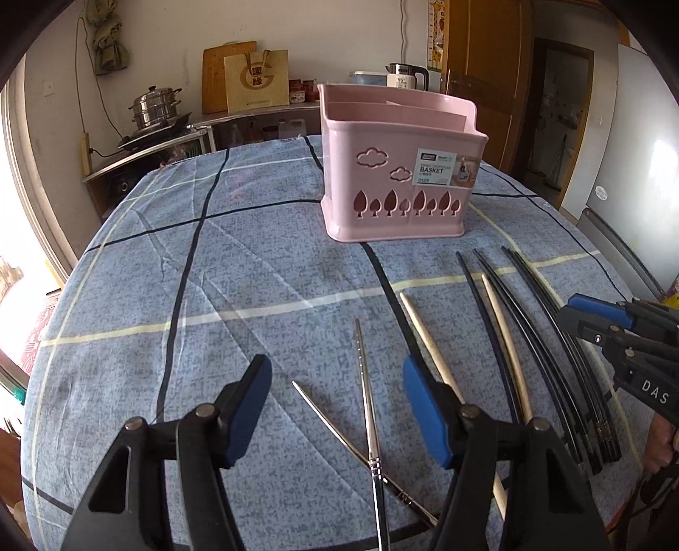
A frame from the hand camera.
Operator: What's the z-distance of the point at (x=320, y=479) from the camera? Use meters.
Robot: roughly 0.105 m
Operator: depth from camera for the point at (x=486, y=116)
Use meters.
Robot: roughly 1.110 m
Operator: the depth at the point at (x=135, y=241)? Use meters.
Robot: roughly 0.247 m
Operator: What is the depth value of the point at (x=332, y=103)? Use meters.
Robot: roughly 0.184 m
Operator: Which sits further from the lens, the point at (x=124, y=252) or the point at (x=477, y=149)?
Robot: the point at (x=124, y=252)
